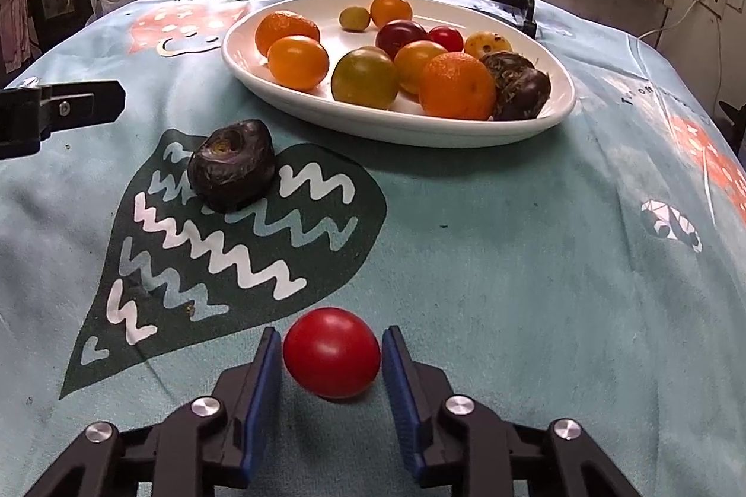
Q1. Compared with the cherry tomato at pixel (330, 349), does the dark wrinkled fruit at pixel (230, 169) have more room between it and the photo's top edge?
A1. no

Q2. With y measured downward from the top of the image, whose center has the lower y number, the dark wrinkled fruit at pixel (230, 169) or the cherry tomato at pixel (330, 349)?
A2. the dark wrinkled fruit

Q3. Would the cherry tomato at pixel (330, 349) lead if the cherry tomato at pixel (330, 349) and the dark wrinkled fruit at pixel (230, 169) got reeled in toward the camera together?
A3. yes

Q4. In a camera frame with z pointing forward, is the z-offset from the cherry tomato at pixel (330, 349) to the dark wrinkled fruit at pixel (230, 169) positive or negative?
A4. positive

